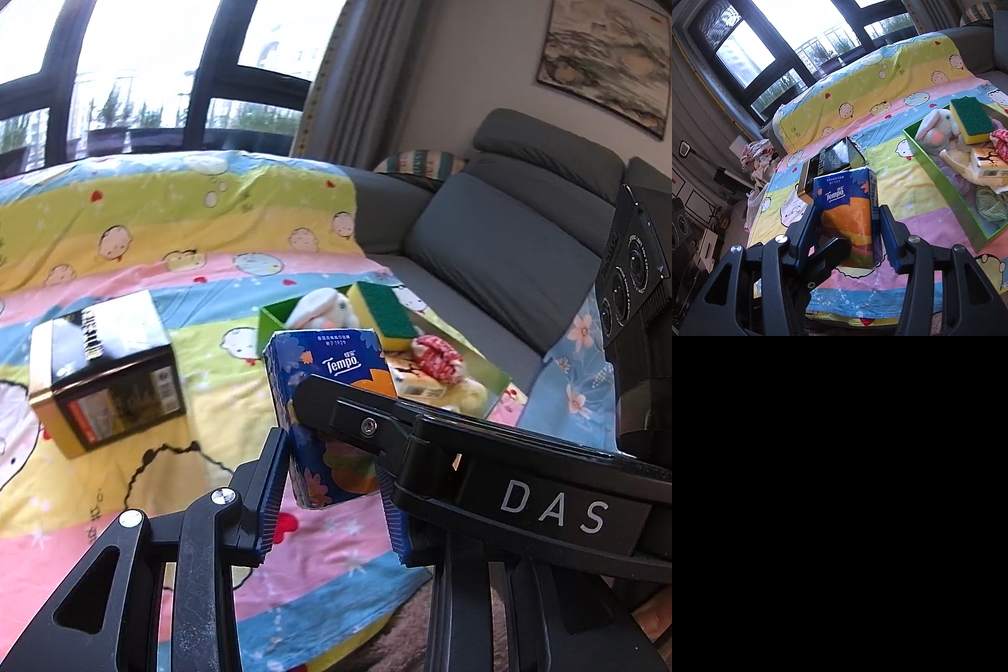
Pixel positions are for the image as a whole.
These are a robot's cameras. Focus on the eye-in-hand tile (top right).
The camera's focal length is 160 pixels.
### how far away is the green tray at (949, 186) from the camera in this shot
(in centimetres) Round it. Tell me briefly.
18 centimeters, roughly.

### Distance from the point at (916, 130) to the point at (735, 145) (centimetres)? Round it. Tell me briefly.
Approximately 128 centimeters.

### Checking: how far is the point at (946, 148) from my camera right now (centimetres)? Round it. Tell me briefly.
24 centimeters.

### need distance the green-yellow sponge at (972, 119) to the green tray at (949, 186)
(in centimetres) Round it. Tell me briefly.
Approximately 13 centimeters.

### am i right that the point at (735, 145) is further from camera than the point at (755, 276)
True or false?
true

